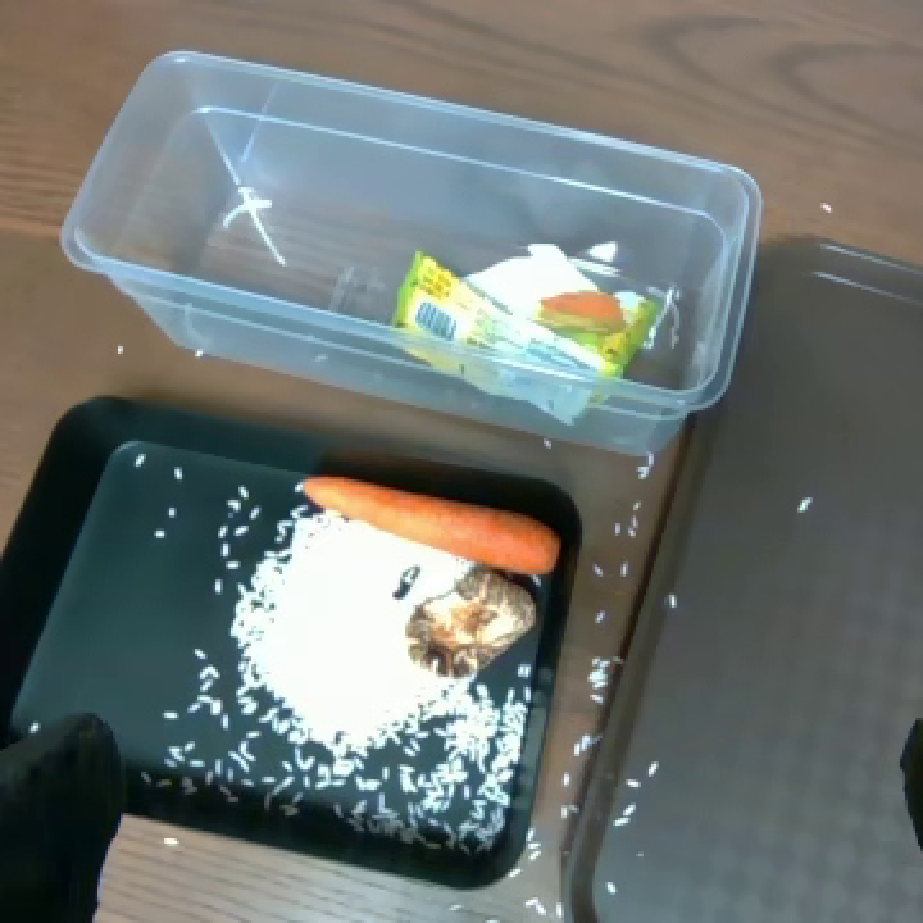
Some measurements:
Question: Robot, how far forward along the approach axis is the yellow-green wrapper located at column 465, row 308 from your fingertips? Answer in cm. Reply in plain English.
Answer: Only counting the approach direction, the yellow-green wrapper located at column 465, row 308 is forward of the fingertip plane by 35.2 cm.

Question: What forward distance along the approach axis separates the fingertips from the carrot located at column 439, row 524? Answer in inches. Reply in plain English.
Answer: In the gripper's forward direction, the gap from the tips to the carrot located at column 439, row 524 measures 11.4 in.

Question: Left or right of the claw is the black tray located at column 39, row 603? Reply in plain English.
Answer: The black tray located at column 39, row 603 is positioned to the gripper's left.

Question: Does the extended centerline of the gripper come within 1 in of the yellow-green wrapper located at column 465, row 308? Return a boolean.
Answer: false

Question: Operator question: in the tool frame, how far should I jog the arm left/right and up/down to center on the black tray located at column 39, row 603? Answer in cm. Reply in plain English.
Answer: In gripper coordinates, pointing the fingers straight at the black tray located at column 39, row 603 calls for a shift of 24.0 cm left and 17.4 cm down.

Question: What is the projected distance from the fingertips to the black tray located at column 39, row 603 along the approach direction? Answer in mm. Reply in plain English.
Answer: The approach depth from the fingertips to the black tray located at column 39, row 603 is about 270 mm.

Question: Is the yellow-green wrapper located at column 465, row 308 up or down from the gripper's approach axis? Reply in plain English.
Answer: In the end effector's frame, the vertical direction toward the yellow-green wrapper located at column 465, row 308 is down.

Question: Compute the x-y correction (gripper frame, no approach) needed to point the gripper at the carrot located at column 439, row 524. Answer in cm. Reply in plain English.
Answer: The alignment correction needed for the carrot located at column 439, row 524 in the gripper's own frame is 4.0 cm left and 14.0 cm down.

